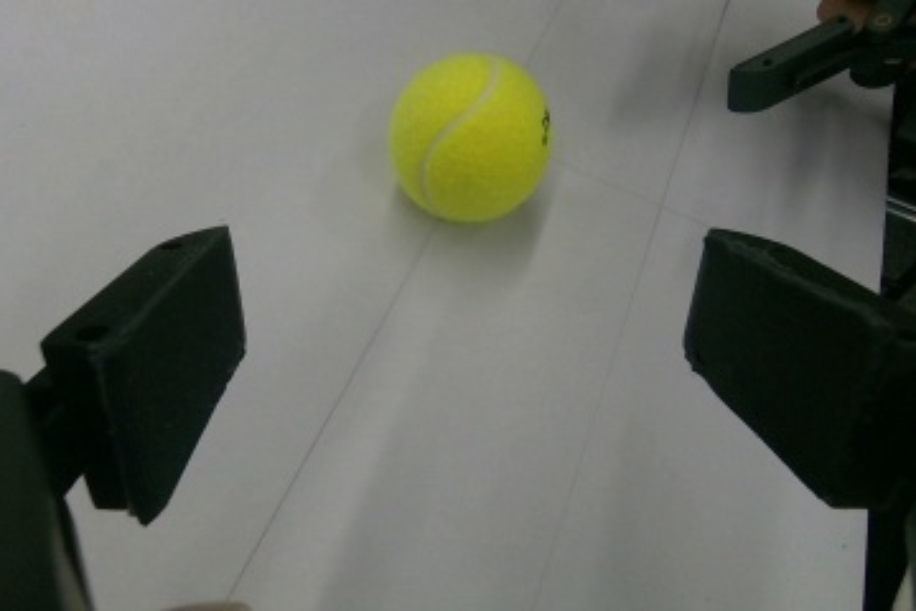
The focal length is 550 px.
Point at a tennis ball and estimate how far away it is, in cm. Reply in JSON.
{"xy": [469, 126], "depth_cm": 19.9}
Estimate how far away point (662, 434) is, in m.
0.22
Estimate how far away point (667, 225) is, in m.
0.27
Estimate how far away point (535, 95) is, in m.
0.21
